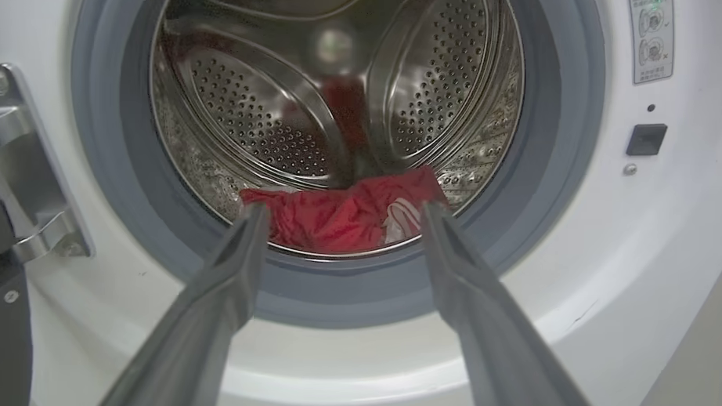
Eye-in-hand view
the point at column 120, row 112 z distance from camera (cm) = 23.5
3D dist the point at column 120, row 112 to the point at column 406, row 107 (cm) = 48.5
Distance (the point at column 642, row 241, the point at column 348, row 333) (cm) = 25.0
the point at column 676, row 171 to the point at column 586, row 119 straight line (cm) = 8.4
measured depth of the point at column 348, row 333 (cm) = 34.9
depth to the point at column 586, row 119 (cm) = 24.9
